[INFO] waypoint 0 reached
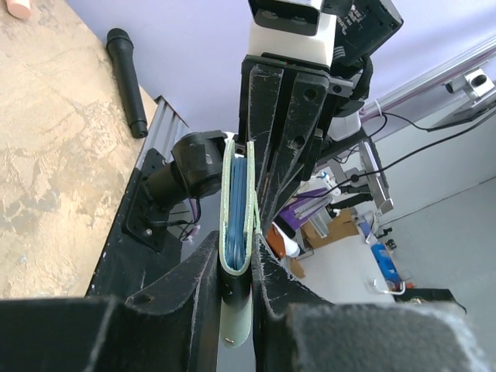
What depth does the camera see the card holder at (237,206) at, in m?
0.130
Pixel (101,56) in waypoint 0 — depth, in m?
0.555
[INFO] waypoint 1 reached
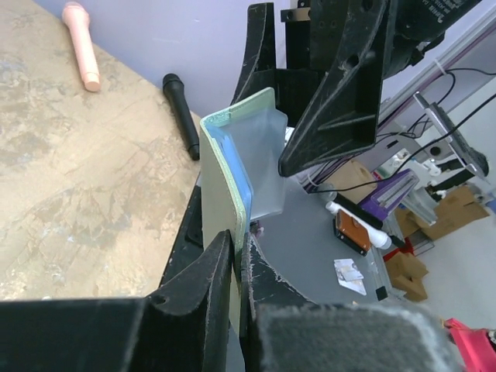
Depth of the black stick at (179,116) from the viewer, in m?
0.643
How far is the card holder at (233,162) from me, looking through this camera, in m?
0.152
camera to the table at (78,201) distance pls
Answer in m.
0.399
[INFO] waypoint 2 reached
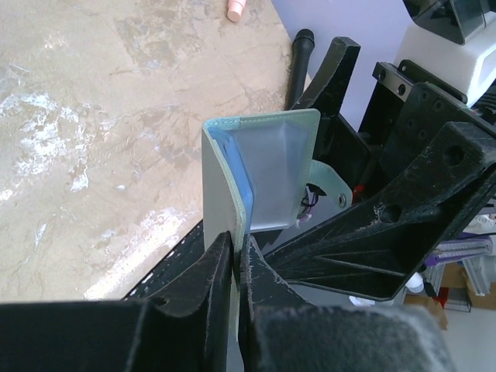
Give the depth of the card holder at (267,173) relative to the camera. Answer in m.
0.209
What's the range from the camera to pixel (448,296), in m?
2.589
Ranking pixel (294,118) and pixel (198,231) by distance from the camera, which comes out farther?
pixel (198,231)
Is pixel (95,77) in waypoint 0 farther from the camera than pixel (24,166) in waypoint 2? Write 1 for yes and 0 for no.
1
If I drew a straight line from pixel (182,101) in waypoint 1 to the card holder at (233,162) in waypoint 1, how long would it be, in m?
0.559
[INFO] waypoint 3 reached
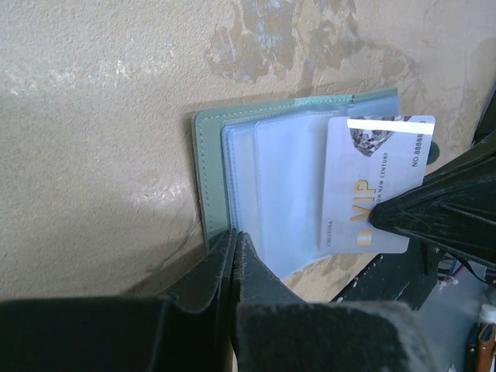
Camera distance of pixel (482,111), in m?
0.454
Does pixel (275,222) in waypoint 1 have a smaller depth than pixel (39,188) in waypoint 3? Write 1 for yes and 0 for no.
0
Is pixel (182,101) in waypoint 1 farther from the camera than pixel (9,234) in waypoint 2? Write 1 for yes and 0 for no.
1
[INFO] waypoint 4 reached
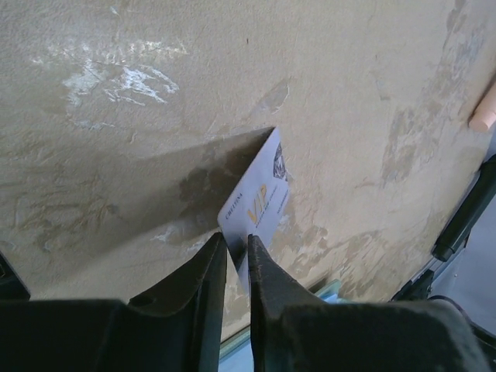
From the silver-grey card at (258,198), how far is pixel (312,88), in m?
0.086
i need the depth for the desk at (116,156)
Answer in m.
0.131
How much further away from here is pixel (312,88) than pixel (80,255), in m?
0.062
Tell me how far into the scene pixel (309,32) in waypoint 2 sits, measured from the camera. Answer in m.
0.665
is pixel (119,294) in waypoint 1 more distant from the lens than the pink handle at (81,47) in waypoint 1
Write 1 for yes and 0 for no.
0
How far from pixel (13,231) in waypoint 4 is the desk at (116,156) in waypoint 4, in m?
0.048
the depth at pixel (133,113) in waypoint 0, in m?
0.528
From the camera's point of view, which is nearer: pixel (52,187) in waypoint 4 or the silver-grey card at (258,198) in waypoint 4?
pixel (52,187) in waypoint 4
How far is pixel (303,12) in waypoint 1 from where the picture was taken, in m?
0.227
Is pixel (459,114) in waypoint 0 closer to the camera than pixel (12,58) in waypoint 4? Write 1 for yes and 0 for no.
0
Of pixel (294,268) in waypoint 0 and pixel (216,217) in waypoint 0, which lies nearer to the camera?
pixel (216,217) in waypoint 0
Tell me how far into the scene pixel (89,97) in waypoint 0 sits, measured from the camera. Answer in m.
0.471
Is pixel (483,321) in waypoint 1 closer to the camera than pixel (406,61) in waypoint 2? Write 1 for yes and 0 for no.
0
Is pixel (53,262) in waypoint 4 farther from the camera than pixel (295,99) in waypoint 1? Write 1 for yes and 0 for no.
0
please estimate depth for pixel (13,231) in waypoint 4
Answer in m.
0.115
